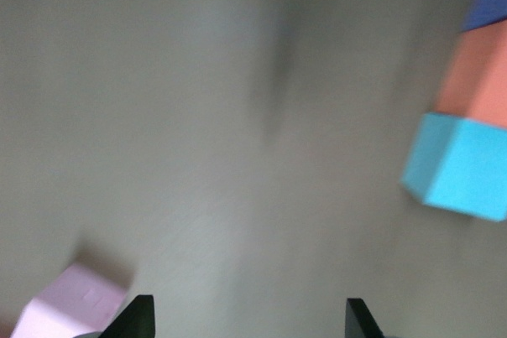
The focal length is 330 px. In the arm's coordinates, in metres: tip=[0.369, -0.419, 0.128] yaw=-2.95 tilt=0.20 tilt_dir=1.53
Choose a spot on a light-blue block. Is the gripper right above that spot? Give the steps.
Light-blue block: at (468, 167)
Going straight down, the gripper lands at: (266, 218)
Offset right in the picture: about 0.143 m
Offset up in the picture: about 0.058 m
Picture right, in the arm's axes = (cos(yaw), sin(yaw)) = (cos(-2.95), sin(-2.95)) = (-0.982, -0.190)
Picture up, in the arm's axes = (-sin(yaw), cos(yaw)) = (0.190, -0.982)
Move = offset right * picture right + offset up * picture up = 0.143 * (-0.982, -0.190) + 0.058 * (0.190, -0.982) = (-0.129, -0.084) m
New position = tip + move = (0.369, -0.419) + (-0.129, -0.084) = (0.240, -0.503) m
Length of the move = sqrt((-0.129)^2 + (-0.084)^2) = 0.154 m
Lined up (within 0.02 m)? 0.154 >= 0.02, so no
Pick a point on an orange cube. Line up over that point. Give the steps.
Orange cube: at (489, 87)
Going straight down, the gripper lands at: (266, 218)
Offset right in the picture: about 0.149 m
Offset up in the picture: about 0.110 m
Picture right, in the arm's axes = (cos(yaw), sin(yaw)) = (cos(-2.95), sin(-2.95)) = (-0.982, -0.190)
Picture up, in the arm's axes = (-sin(yaw), cos(yaw)) = (0.190, -0.982)
Move = offset right * picture right + offset up * picture up = 0.149 * (-0.982, -0.190) + 0.110 * (0.190, -0.982) = (-0.125, -0.136) m
New position = tip + move = (0.369, -0.419) + (-0.125, -0.136) = (0.244, -0.555) m
Length of the move = sqrt((-0.125)^2 + (-0.136)^2) = 0.185 m
Lined up before the move (within 0.02 m)? 0.185 >= 0.02, so no
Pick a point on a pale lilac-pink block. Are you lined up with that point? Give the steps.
Pale lilac-pink block: at (81, 302)
Going straight down, the gripper lands at: (266, 218)
Offset right in the picture: about -0.172 m
Offset up in the picture: about -0.074 m
Picture right, in the arm's axes = (cos(yaw), sin(yaw)) = (cos(-2.95), sin(-2.95)) = (-0.982, -0.190)
Picture up, in the arm's axes = (-sin(yaw), cos(yaw)) = (0.190, -0.982)
Move = offset right * picture right + offset up * picture up = -0.172 * (-0.982, -0.190) + (-0.074) * (0.190, -0.982) = (0.155, 0.105) m
New position = tip + move = (0.369, -0.419) + (0.155, 0.105) = (0.524, -0.314) m
Length of the move = sqrt(0.155^2 + 0.105^2) = 0.187 m
Lined up (within 0.02 m)? 0.187 >= 0.02, so no
